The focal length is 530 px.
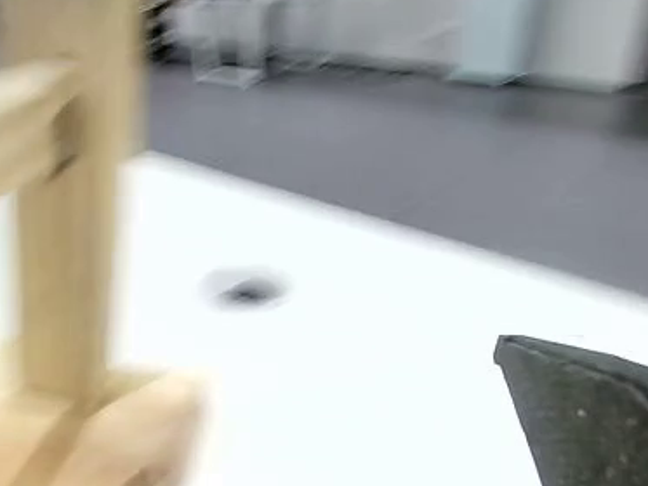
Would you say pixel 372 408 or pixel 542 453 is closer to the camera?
pixel 542 453

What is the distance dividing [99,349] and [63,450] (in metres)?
0.041

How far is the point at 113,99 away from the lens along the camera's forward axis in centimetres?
16.5

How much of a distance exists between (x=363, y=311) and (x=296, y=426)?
96 millimetres

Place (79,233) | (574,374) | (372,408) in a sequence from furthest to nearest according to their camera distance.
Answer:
(372,408), (79,233), (574,374)

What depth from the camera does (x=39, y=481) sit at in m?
0.152

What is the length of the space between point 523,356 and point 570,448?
0.057 ft

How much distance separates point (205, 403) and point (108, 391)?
44 millimetres

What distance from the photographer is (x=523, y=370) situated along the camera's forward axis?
93 mm

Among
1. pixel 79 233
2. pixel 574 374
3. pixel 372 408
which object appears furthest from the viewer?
pixel 372 408

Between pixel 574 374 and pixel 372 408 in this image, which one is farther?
pixel 372 408

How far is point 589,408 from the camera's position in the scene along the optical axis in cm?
7.6

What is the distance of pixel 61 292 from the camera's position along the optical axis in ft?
0.590

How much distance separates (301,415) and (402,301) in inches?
4.34

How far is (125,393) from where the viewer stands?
198 millimetres

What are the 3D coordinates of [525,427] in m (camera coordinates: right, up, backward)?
(0.034, -0.031, -0.092)

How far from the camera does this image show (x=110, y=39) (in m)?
0.159

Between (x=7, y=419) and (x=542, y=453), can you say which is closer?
(x=542, y=453)

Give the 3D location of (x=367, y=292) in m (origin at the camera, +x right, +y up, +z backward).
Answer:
(0.025, -0.029, -0.314)

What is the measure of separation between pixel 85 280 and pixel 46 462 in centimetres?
6.4

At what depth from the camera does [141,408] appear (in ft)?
0.628

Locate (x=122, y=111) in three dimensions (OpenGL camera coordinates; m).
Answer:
(-0.065, 0.042, -0.169)

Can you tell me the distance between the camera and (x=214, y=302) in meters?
0.290
